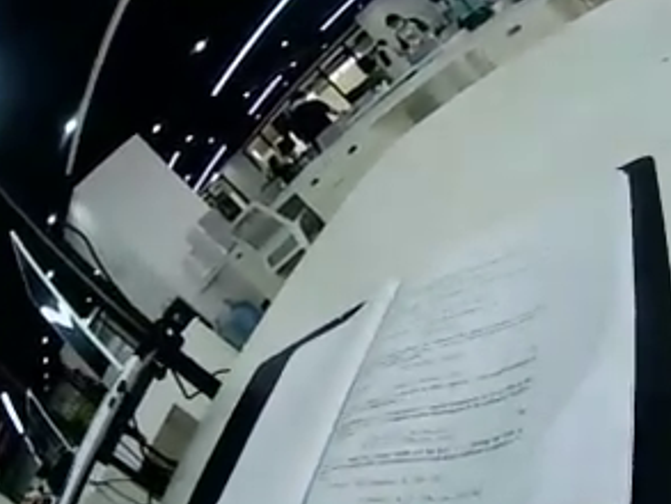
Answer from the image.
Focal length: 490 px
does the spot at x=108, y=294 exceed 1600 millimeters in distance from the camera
Nope
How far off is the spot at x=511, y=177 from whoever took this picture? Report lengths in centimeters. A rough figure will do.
Roughly 38 centimeters
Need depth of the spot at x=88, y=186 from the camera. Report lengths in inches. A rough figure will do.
Roughly 173 inches
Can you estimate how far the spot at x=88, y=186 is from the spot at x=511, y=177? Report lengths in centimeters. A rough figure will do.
Roughly 487 centimeters
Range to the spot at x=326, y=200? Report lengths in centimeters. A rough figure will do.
Roughly 302 centimeters
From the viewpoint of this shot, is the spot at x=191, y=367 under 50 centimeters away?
Nope
